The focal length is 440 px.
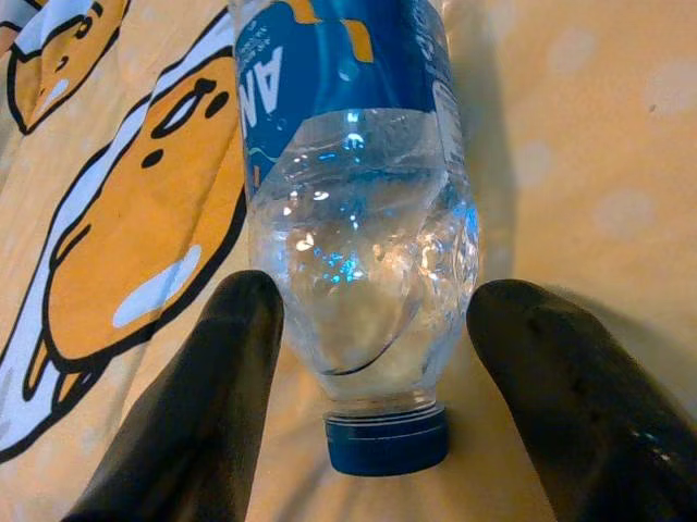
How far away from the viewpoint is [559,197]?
0.10m

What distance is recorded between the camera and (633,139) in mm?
95

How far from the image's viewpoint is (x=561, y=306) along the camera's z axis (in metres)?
0.08

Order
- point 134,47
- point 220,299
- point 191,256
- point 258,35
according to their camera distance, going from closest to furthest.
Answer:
point 220,299
point 258,35
point 191,256
point 134,47

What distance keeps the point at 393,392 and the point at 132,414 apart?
0.06 metres

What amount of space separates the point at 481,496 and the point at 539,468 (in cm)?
1.5

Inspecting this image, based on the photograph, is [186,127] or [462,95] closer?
[462,95]

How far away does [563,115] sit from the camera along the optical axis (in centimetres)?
10.6

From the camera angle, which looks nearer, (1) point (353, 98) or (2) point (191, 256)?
(1) point (353, 98)

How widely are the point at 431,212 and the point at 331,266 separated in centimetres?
2.7

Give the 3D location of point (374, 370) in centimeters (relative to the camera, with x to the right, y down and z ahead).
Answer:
(0.6, 2.6, 10.3)

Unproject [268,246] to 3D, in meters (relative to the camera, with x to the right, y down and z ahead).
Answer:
(-0.020, -0.003, 0.111)

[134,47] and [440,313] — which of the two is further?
[134,47]

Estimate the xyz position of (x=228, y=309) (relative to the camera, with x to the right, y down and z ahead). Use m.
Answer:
(-0.022, 0.010, 0.083)

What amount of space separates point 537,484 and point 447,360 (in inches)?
1.34

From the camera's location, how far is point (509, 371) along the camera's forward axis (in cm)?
8.9

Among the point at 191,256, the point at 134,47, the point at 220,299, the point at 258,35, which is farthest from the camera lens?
the point at 134,47

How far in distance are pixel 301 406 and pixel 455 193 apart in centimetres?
6.8

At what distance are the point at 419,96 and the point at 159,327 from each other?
0.12 m

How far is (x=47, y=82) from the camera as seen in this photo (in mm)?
337

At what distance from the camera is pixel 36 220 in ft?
0.84

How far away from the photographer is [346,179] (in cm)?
10.3

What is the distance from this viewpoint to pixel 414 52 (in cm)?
11.1
